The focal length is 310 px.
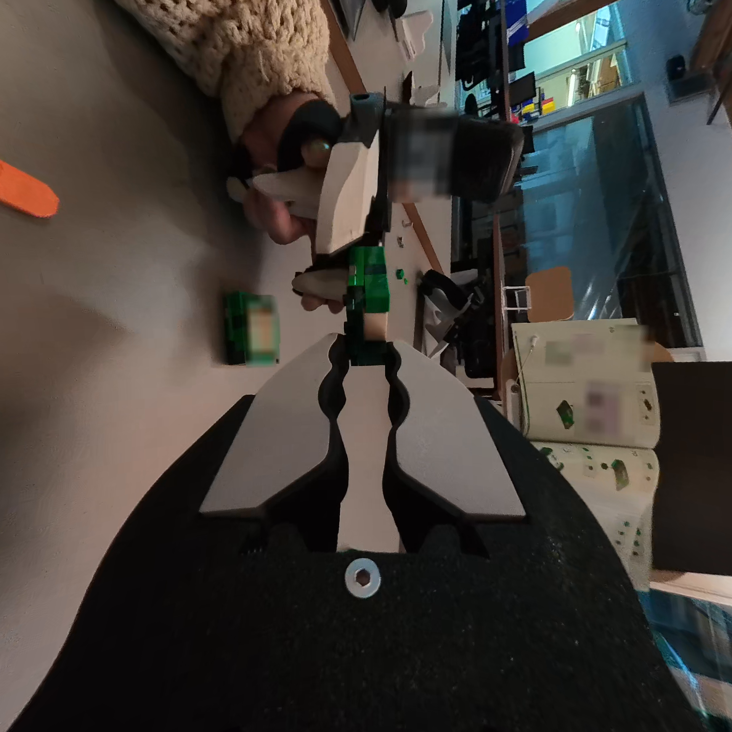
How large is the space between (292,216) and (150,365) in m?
0.120

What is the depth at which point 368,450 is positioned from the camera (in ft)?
1.280

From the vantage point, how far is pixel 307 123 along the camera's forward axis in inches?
6.26

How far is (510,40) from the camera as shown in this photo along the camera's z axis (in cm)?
282.7

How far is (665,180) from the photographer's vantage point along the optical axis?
3653mm

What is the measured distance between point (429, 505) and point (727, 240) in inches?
199.49

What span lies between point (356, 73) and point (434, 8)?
28.20 inches

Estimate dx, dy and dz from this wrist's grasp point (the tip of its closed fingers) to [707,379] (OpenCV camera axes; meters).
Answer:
(0.478, 0.029, 0.287)

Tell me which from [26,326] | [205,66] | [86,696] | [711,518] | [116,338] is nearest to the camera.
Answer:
[86,696]

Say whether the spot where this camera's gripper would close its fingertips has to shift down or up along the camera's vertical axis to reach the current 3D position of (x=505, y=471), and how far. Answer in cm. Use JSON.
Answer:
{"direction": "down", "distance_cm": 3.4}

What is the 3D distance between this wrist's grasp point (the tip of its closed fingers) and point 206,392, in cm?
12.0

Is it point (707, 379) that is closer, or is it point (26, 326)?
point (26, 326)

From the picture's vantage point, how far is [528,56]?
4.783m

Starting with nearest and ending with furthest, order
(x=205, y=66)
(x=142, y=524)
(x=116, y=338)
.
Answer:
(x=142, y=524) < (x=116, y=338) < (x=205, y=66)

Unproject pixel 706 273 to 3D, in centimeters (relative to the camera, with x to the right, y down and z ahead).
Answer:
(354.7, -96.3, 319.8)

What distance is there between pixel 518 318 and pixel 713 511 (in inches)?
92.08

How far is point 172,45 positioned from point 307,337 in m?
0.202

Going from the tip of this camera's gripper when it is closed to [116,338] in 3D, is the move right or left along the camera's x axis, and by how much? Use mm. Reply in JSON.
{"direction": "left", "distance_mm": 127}

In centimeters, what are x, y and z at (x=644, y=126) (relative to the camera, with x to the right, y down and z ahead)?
(367.0, -315.3, 404.7)

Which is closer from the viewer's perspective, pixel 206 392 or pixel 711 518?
pixel 206 392

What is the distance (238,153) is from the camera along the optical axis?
0.206 meters

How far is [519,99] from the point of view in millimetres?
3454

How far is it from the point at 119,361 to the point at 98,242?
0.059 m

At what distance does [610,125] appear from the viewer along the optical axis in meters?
4.277

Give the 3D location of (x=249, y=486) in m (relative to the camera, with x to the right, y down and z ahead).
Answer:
(-0.026, 0.026, 0.067)

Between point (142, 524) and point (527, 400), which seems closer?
point (142, 524)

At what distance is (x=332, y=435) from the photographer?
0.080 metres
